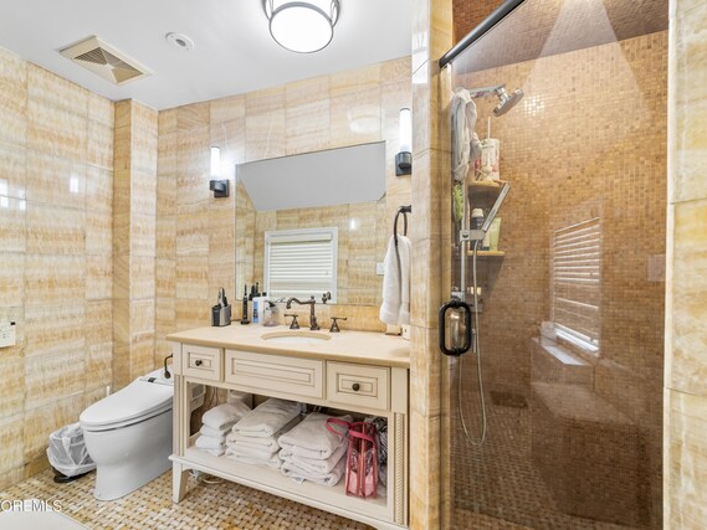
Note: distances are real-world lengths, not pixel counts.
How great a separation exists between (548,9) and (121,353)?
2.96 meters

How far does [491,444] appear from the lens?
4.65ft

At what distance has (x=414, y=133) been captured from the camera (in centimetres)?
126

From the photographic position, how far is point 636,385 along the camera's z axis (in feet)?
4.28

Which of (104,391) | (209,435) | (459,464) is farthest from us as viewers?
(104,391)

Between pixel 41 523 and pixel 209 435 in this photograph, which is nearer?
pixel 41 523

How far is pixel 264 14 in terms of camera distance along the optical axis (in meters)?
1.48

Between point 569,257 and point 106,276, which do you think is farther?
point 106,276

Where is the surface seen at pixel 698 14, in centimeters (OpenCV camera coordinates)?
(57, -42, 57)

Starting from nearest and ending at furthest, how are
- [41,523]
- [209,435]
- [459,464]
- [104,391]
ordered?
[41,523] < [459,464] < [209,435] < [104,391]

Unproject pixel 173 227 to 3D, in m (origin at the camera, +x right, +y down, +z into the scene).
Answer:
(-1.32, -0.27, 2.30)

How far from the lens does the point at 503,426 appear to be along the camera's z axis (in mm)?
1465

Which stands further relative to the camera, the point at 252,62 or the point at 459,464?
the point at 252,62

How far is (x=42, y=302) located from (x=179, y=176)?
1140 mm

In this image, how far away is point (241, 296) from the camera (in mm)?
2135

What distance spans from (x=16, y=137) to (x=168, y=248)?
1.00 m

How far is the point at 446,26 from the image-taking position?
123cm

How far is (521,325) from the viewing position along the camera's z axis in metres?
1.50

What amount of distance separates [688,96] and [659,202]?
48 cm

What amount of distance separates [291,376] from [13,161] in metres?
1.96

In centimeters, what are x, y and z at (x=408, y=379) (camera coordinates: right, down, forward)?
(21, 45, 128)

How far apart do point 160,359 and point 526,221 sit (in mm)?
2498

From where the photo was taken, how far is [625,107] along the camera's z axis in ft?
4.27
